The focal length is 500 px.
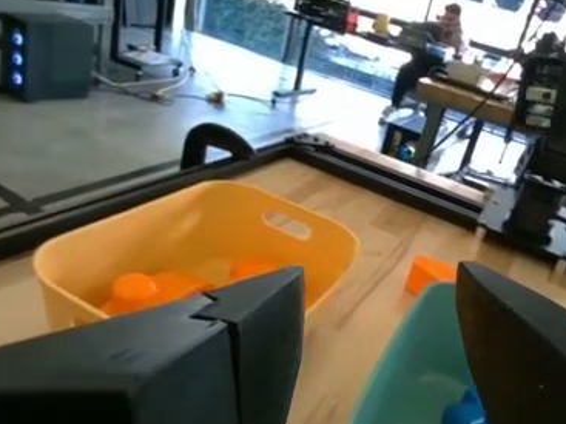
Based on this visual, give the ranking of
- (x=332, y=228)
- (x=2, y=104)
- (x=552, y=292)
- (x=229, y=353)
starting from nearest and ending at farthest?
1. (x=229, y=353)
2. (x=332, y=228)
3. (x=552, y=292)
4. (x=2, y=104)

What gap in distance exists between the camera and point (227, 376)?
0.204 feet

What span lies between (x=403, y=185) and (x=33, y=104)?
308.1 cm

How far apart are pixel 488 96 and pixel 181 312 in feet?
6.895

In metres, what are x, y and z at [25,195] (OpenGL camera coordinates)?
(-1.073, 0.073, -2.201)

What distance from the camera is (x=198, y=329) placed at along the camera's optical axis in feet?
0.208

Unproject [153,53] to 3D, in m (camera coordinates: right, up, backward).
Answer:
(-1.058, 1.314, -4.203)

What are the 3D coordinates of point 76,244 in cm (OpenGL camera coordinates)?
(-12.7, -2.0, -32.4)

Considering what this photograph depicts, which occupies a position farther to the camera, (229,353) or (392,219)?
(392,219)

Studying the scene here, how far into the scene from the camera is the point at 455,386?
1.206ft

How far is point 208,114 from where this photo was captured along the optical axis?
3.717m

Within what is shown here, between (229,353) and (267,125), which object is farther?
(267,125)

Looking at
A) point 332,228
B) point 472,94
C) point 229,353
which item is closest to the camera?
point 229,353

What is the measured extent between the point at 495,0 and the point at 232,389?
3.963 meters

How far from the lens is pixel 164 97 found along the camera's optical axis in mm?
3895

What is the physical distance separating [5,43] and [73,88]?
44.2cm

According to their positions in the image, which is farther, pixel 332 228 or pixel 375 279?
pixel 375 279

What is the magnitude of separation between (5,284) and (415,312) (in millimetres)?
299

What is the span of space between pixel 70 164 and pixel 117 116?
2.819ft

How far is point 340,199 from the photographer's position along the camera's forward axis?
0.672 meters

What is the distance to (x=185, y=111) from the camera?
144.88 inches

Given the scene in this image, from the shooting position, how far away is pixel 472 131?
286.8 cm

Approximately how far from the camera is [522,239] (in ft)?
2.047
